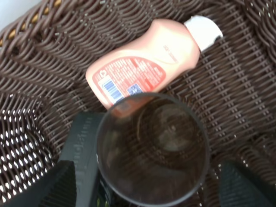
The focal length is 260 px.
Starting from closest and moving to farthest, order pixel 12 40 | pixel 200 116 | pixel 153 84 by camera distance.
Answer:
pixel 12 40
pixel 153 84
pixel 200 116

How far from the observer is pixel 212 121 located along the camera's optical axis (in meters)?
0.250

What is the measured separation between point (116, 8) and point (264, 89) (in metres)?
0.150

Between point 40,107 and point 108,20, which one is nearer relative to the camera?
point 108,20

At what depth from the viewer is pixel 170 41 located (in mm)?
209

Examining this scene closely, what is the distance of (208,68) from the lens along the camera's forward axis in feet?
0.808

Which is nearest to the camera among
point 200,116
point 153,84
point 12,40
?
point 12,40

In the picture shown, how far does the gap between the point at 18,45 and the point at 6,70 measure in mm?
31

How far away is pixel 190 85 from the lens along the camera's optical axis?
0.252 metres

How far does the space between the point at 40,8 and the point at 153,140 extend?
0.152m

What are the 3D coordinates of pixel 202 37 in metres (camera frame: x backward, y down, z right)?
(-0.206, -0.051, 0.050)

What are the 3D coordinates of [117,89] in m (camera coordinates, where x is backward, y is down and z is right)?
(-0.220, -0.012, -0.017)

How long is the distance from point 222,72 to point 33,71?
169 mm

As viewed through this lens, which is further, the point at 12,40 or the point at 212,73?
the point at 212,73

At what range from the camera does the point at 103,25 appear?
0.202m

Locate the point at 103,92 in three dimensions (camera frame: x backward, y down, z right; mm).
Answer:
(-222, -9, -29)

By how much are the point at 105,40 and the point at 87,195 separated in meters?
0.124

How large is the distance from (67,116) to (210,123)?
5.84 inches

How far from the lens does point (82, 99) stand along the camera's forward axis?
0.274 m

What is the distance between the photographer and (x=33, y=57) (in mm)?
210

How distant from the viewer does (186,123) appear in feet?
0.831

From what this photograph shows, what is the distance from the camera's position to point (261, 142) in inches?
9.45

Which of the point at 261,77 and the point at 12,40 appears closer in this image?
the point at 12,40
